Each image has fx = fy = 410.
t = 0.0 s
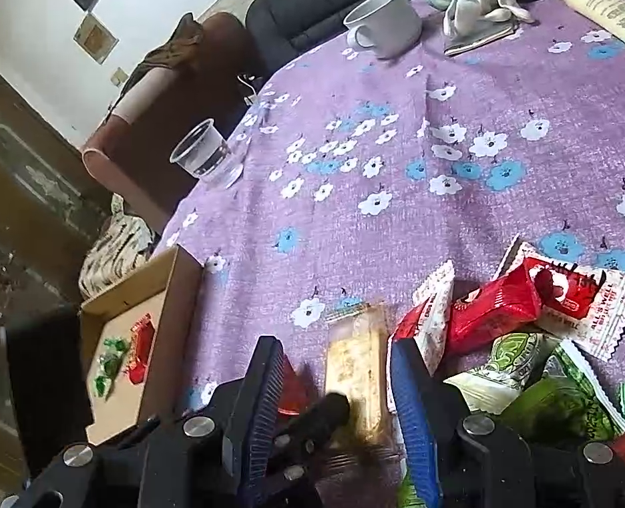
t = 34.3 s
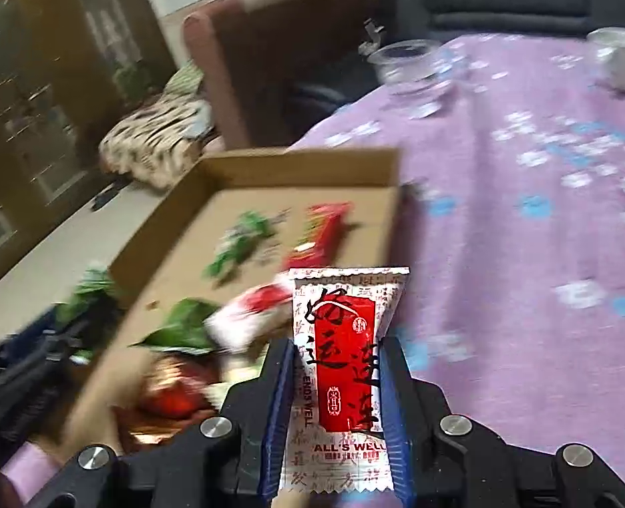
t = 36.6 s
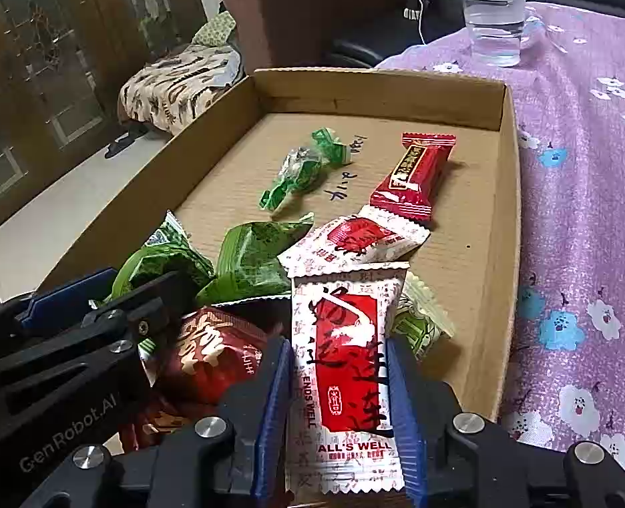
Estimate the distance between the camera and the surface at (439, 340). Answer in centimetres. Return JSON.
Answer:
{"result_cm": 16}
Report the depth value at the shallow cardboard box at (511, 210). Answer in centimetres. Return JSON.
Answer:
{"result_cm": 16}
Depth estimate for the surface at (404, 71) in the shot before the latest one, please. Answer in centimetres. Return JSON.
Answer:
{"result_cm": 41}
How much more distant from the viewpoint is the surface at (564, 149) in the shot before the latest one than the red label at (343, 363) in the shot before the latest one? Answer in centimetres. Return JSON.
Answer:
{"result_cm": 20}
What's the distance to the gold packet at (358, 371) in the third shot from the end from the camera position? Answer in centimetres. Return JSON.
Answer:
{"result_cm": 21}
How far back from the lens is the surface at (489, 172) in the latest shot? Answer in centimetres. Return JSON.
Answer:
{"result_cm": 23}
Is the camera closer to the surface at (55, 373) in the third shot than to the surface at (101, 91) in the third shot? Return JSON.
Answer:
{"result": true}
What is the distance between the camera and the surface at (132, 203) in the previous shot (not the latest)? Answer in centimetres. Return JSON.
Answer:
{"result_cm": 237}
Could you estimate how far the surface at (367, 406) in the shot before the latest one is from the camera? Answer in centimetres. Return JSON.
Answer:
{"result_cm": 11}
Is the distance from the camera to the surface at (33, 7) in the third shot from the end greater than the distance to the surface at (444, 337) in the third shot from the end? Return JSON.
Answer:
{"result": true}
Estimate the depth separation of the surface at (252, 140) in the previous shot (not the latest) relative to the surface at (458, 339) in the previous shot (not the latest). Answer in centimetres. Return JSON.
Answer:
{"result_cm": 119}
